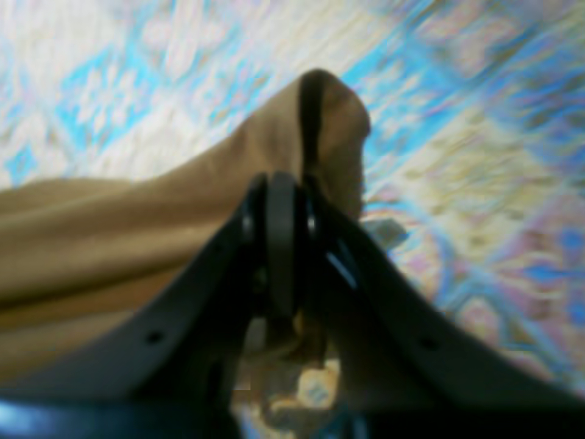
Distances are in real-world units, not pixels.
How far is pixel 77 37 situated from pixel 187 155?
16.6 centimetres

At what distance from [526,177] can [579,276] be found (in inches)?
2.92

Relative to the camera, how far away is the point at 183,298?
0.068 metres

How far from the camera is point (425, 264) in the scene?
23.1 centimetres

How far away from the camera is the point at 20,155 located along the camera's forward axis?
0.281 m

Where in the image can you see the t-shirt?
[52, 244]

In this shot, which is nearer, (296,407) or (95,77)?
(296,407)

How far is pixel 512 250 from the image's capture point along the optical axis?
0.750ft

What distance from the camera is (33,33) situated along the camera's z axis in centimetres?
30.8

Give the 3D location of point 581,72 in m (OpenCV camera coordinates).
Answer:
(0.223, -0.114, 0.257)

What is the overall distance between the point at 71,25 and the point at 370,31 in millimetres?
272

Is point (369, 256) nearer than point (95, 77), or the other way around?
point (369, 256)

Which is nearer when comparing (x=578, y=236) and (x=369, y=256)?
(x=369, y=256)

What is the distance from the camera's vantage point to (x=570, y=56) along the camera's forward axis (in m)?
0.260

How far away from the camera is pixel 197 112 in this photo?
0.276 meters

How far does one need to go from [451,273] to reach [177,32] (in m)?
0.299

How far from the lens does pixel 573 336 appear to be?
21.3 cm

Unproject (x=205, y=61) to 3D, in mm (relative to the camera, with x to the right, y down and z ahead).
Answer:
(-74, -135, 286)
